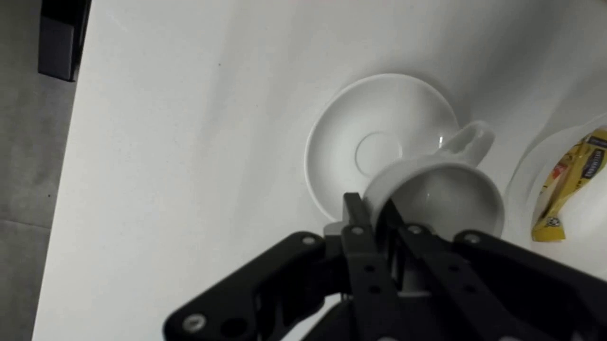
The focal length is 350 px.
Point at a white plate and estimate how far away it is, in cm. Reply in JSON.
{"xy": [386, 122], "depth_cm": 26.1}
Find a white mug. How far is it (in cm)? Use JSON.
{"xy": [446, 197], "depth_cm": 18.7}
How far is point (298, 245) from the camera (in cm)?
11.6
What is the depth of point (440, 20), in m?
0.25
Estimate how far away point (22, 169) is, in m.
0.85
